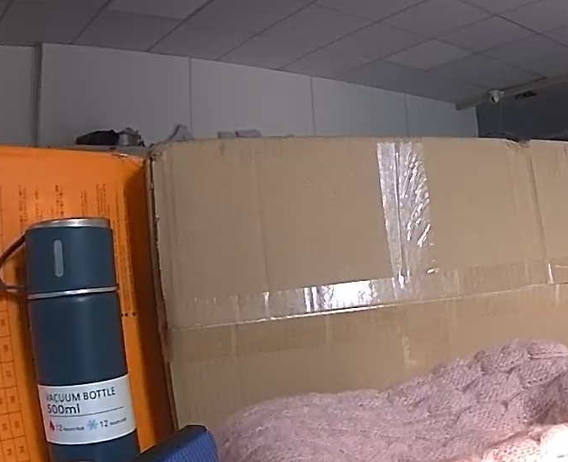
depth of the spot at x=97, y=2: 3.6m
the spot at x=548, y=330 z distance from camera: 0.6m
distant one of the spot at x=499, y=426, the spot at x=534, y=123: The spot at x=534, y=123
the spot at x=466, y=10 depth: 4.1m
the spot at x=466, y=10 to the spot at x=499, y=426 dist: 4.3m
